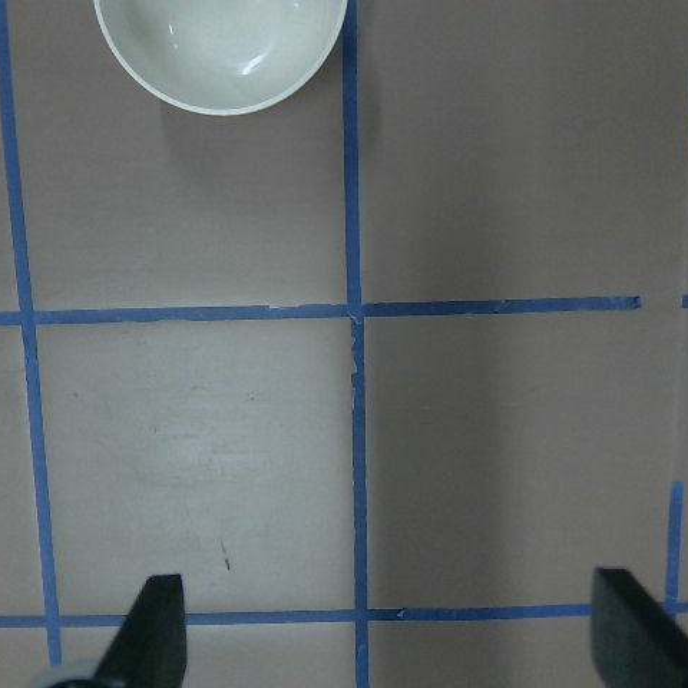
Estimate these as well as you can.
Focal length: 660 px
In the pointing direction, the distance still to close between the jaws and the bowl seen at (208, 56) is 33 cm.
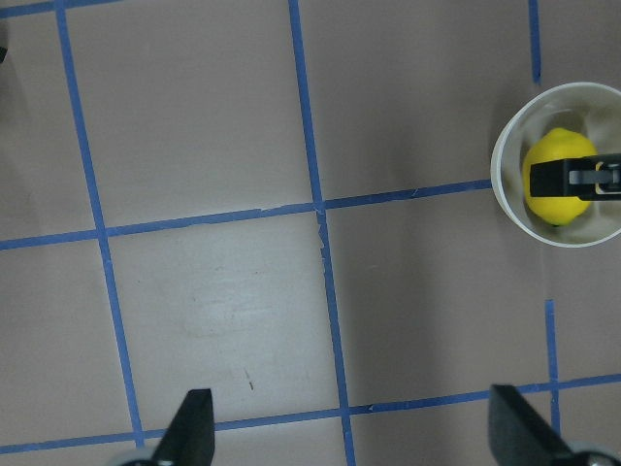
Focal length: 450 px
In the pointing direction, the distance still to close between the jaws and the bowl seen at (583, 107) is 31 cm.
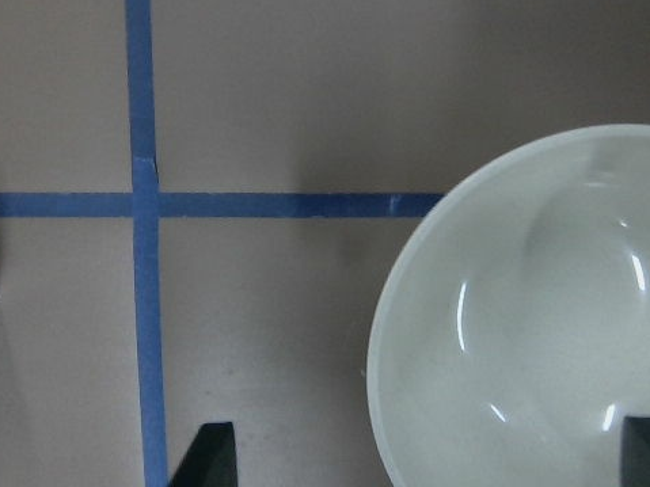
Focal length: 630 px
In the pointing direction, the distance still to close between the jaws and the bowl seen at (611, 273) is 9 cm.
